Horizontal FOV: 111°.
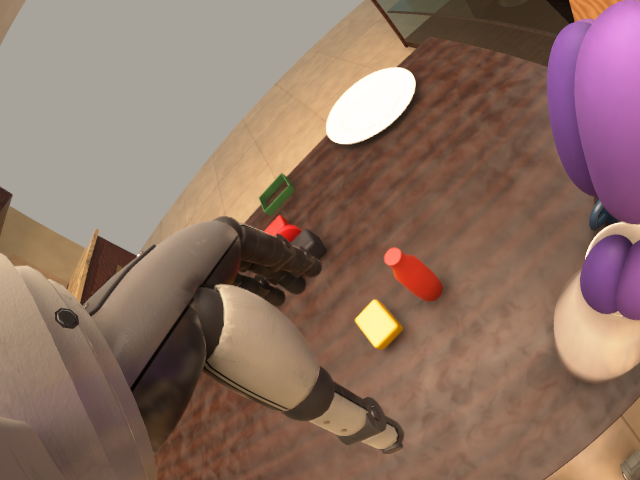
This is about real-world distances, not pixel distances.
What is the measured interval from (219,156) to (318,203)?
334.8 cm

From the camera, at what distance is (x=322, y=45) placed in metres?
3.416

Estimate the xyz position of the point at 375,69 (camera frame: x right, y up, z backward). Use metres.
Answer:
(0.446, 1.370, -2.391)

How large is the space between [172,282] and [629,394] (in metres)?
0.464

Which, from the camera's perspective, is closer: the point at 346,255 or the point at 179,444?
the point at 346,255

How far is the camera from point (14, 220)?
8.884 ft

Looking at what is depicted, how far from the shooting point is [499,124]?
20.97 inches

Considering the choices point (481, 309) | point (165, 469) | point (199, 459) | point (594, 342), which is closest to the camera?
point (594, 342)

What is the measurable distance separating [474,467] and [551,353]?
17.7 centimetres

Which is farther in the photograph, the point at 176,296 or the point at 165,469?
the point at 165,469

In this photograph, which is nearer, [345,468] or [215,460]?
[345,468]

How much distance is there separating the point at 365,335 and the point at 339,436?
0.448 m

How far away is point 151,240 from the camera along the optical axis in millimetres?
4193

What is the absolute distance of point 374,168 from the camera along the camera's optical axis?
706mm

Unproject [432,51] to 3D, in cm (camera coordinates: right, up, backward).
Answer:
(30.6, 51.3, -76.4)

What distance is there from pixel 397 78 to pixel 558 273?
0.637 meters

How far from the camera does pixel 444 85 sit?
0.676 metres

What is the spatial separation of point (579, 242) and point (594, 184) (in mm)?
405

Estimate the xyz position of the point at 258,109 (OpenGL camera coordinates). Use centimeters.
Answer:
(-72.7, 154.4, -366.0)

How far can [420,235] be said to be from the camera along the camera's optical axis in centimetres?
55.2

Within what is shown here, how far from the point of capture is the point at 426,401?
413mm

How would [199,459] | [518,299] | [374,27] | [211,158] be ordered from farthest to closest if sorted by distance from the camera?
[211,158] → [374,27] → [199,459] → [518,299]

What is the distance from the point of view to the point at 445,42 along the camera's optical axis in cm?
74.6
